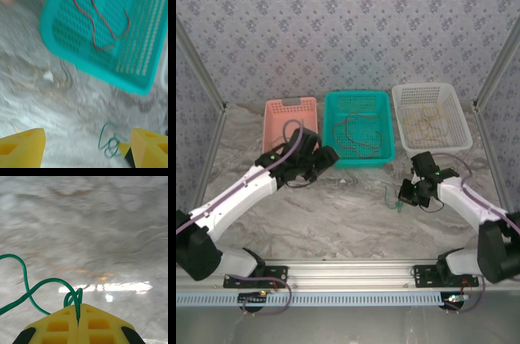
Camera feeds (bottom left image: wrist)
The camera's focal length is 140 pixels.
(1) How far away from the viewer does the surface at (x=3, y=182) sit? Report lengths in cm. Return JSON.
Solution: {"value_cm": 13.5}
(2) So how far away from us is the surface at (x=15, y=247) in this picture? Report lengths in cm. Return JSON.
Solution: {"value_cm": 15.7}
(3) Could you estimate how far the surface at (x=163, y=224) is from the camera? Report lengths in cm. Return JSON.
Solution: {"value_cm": 10.6}
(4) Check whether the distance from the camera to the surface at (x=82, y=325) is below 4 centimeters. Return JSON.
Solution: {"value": false}
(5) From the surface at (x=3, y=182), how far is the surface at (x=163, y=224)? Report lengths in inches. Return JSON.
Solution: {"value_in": 6.1}
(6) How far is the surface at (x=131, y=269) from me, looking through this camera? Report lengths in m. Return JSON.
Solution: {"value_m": 0.124}
